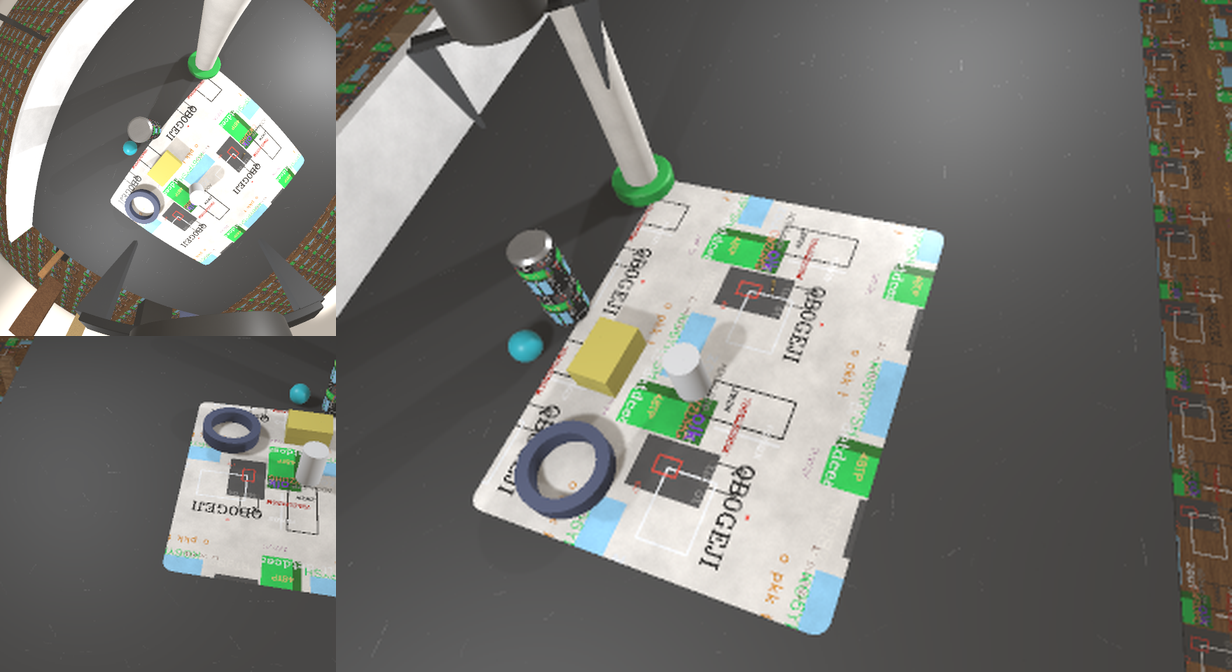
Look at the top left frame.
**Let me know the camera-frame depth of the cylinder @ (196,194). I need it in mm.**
414 mm.

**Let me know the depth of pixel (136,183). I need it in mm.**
493 mm.

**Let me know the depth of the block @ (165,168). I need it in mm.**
436 mm.

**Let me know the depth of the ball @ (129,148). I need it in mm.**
433 mm.

